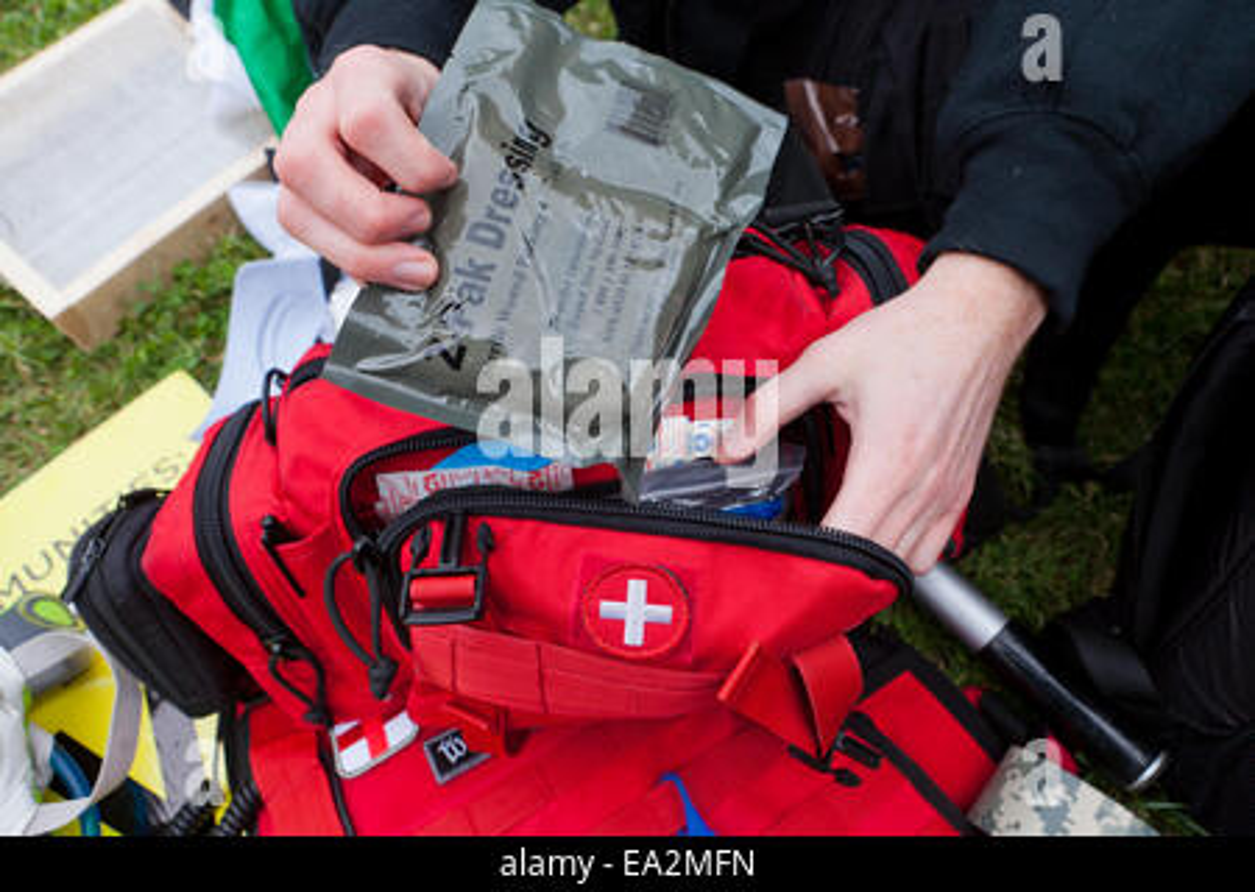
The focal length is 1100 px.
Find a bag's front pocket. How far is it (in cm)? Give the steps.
Location: (631, 606)
Endpoints: (369, 578), (882, 606)
Apparent size = sqrt((882 - 369)^2 + (606 - 578)^2) = 514 px
Actual size: about 21.7 cm
Depth = focal length * actual size / apparent size = 1100 * 21.7 / 514 = 46.4 cm
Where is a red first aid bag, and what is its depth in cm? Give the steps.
Location: (517, 586)
Endpoints: (115, 645), (885, 553)
Apparent size = sqrt((885 - 115)^2 + (645 - 553)^2) = 775 px
Actual size: about 34.3 cm
Depth = focal length * actual size / apparent size = 1100 * 34.3 / 775 = 48.7 cm
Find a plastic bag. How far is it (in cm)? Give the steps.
Location: (729, 483)
Endpoints: (642, 489), (799, 478)
Apparent size = sqrt((799 - 642)^2 + (489 - 478)^2) = 157 px
Actual size: about 6.9 cm
Depth = focal length * actual size / apparent size = 1100 * 6.9 / 157 = 48.3 cm
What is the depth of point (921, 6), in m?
0.61
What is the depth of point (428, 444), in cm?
47.2
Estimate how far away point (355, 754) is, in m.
0.58
